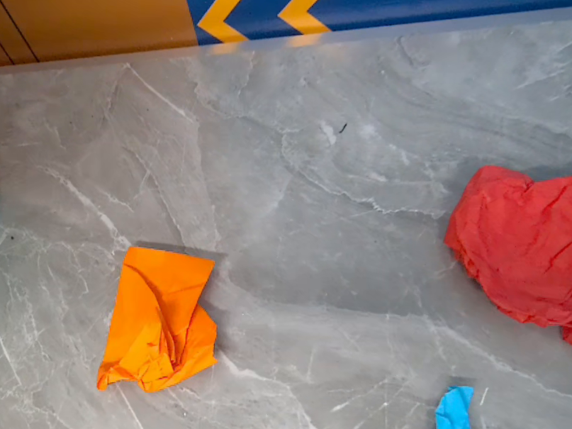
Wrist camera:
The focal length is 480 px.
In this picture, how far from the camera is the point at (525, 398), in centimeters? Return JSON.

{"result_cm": 31.6}

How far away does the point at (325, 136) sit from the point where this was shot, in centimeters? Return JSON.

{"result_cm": 42.6}

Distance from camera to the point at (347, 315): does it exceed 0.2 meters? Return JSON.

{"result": true}

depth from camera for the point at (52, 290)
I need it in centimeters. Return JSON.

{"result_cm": 37.5}

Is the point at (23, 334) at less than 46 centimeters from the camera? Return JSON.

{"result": true}

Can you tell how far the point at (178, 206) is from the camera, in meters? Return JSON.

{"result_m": 0.406}

